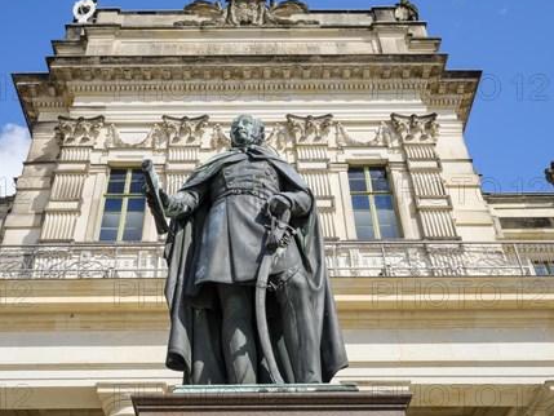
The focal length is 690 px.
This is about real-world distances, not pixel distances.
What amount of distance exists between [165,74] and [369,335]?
1000cm

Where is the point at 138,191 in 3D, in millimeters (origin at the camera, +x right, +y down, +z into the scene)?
(-3454, -405, 17106)

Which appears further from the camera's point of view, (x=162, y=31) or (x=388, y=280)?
(x=162, y=31)

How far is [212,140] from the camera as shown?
1800 cm

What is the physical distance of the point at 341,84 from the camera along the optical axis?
19.5 meters

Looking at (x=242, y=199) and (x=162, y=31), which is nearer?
(x=242, y=199)

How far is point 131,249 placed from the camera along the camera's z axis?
48.8 ft

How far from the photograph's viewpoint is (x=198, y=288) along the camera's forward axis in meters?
5.01

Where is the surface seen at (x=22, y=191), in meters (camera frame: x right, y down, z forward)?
(-6.47, -0.41, 17.26)

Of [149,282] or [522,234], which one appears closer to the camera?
[149,282]

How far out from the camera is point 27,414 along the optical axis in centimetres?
1497

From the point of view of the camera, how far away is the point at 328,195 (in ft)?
54.5

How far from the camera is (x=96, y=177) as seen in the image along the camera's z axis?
56.2 ft

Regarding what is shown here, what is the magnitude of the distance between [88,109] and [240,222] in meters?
14.6

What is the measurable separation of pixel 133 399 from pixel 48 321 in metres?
9.33

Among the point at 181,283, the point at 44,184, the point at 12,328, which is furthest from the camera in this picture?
the point at 44,184

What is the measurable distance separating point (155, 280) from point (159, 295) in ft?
0.89

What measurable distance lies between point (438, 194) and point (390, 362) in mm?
5568

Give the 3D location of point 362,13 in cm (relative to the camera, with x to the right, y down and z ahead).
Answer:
(272, -623, 2247)

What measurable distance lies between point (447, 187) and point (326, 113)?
152 inches

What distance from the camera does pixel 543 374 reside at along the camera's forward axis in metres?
12.3

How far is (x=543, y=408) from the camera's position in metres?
12.3

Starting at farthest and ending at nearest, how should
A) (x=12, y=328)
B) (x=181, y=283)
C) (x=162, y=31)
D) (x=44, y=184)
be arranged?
(x=162, y=31) > (x=44, y=184) > (x=12, y=328) > (x=181, y=283)
